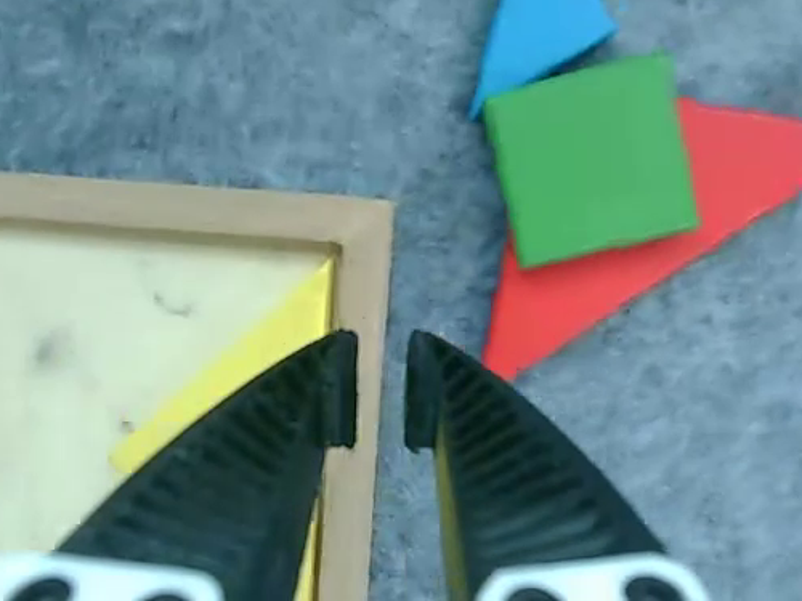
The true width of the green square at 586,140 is 3.4 cm.
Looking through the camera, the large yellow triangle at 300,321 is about 16.0 cm away.
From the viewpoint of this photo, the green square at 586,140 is 13.8 cm away.
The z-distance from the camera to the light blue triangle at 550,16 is 14.7 cm.
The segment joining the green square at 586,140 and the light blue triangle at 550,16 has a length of 2.8 cm.
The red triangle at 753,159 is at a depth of 14.3 cm.
